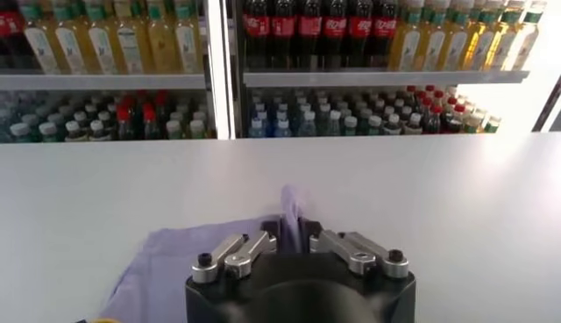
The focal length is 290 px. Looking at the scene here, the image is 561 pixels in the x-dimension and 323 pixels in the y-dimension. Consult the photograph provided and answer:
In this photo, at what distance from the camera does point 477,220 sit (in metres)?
0.243

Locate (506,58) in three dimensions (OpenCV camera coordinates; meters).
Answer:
(0.687, -0.321, 0.877)

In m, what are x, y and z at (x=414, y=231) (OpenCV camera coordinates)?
(0.105, 0.055, 0.230)

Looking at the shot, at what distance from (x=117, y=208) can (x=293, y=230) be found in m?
0.148

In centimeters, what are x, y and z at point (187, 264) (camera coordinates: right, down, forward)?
(-7.7, 8.1, 22.9)

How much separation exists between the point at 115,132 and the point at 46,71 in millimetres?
227

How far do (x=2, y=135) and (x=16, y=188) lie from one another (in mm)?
882

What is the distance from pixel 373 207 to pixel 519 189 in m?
0.158

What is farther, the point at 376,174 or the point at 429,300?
the point at 376,174

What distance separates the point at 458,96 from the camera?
1.146 meters

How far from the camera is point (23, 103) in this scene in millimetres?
946

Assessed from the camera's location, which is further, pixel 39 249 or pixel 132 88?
pixel 132 88

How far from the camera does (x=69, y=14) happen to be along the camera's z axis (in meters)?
0.727

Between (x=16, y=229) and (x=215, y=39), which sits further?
(x=215, y=39)

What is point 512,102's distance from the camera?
3.488ft

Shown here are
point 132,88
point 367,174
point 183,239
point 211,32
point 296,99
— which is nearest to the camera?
point 183,239

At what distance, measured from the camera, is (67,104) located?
1.015 m

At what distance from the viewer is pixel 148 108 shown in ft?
2.928

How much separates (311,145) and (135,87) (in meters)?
0.667

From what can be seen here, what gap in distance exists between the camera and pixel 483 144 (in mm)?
358

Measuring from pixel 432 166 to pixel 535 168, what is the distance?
117 millimetres

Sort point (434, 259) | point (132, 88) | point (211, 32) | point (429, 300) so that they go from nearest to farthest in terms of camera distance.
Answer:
point (429, 300), point (434, 259), point (211, 32), point (132, 88)

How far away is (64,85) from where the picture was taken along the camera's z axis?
77.2 cm
